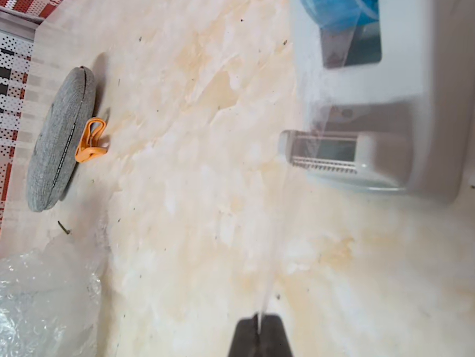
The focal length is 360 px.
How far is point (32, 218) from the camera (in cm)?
49.8
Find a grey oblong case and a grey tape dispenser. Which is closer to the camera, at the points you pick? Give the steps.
Grey oblong case: at (62, 141), depth ≈ 36.7 cm
Grey tape dispenser: at (405, 25), depth ≈ 10.6 cm
Comparison: 10.6 < 36.7
Answer: grey tape dispenser
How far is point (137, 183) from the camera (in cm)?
29.1
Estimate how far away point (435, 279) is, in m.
0.123
